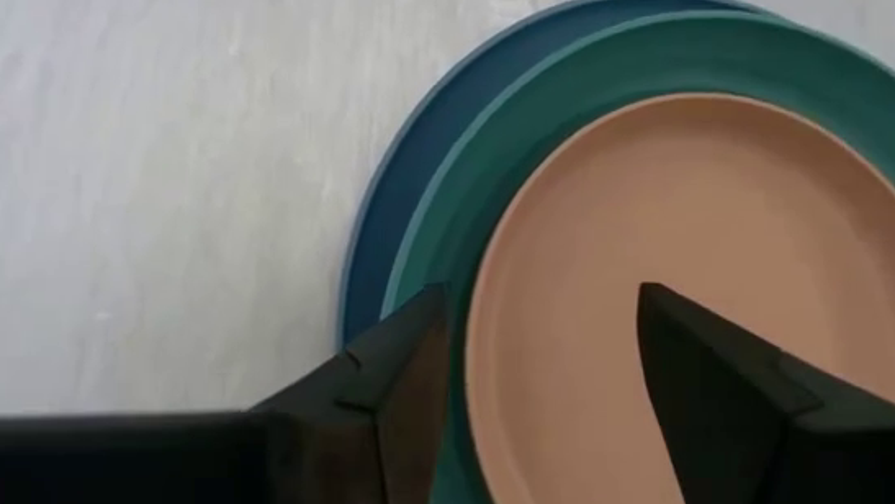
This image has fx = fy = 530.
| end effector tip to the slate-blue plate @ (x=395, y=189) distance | 8.8 centimetres. |
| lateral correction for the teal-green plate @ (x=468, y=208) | Left by 2.3 centimetres. |
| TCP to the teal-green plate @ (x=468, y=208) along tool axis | 6.2 centimetres. |
